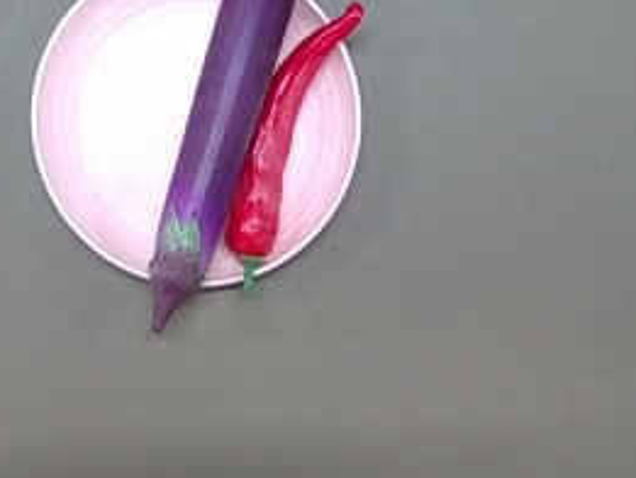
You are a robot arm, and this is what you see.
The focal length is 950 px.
Find the distance between pixel column 473, row 128 and the camera. [cm] Round it. Leave out the unit.
Answer: 61
How far away from the viewer does pixel column 264, row 30 sit? [cm] Round it. Leave out the unit.
Answer: 54
Find the distance between pixel column 169, row 74 and the camera. [cm] Round it. Leave out the unit.
Answer: 59
i need the depth for pixel column 249, row 418
[cm] Round it. Leave out the unit.
Answer: 60
Is pixel column 515, row 440 more than 48 cm from where the picture was taken?
Answer: Yes.
Using depth, how far is pixel column 515, row 440 from pixel column 249, row 418? [cm] Round it. Leave out the unit.
Answer: 17
Pixel column 54, row 54: more than 100 cm from the lens or not?
Answer: No.
